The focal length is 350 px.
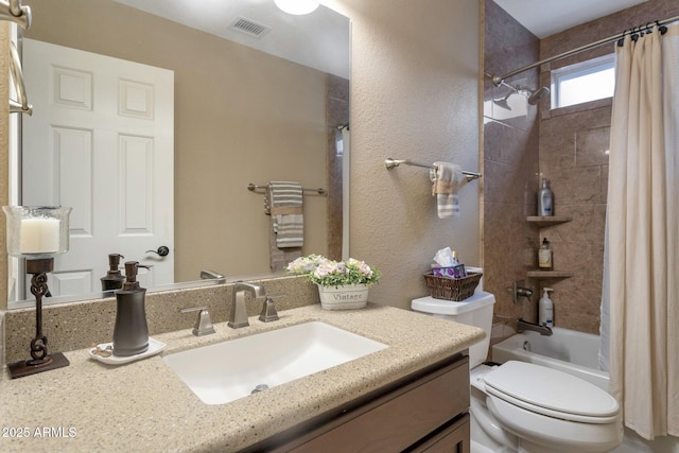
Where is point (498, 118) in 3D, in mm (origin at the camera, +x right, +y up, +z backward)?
(996, 679, -2182)

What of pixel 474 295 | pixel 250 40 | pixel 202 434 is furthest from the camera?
pixel 474 295

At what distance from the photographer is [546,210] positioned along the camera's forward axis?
2.48 meters

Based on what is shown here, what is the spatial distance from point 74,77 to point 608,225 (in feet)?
7.33

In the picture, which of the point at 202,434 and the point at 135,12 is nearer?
the point at 202,434

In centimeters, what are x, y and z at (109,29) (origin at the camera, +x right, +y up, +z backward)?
(-60, 52, -91)

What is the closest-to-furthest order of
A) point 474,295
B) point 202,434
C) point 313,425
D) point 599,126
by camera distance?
1. point 202,434
2. point 313,425
3. point 474,295
4. point 599,126

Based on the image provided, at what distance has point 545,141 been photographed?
2.57m

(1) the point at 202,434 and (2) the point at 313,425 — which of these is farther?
(2) the point at 313,425

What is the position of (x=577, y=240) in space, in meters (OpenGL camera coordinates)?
(1.66, -0.10, -2.43)

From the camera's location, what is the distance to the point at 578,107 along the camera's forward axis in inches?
94.4

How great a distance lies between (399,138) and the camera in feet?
5.23

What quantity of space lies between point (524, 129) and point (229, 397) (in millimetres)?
2476

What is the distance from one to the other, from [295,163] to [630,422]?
1942mm

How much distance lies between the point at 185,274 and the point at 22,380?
427mm

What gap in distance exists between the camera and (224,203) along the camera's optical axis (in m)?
1.11

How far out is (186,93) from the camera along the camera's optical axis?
3.41ft

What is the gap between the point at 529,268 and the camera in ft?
8.10

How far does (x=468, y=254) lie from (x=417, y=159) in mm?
681

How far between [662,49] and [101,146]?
238cm

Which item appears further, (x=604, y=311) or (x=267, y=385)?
(x=604, y=311)

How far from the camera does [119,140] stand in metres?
0.92

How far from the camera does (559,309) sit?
8.21 ft
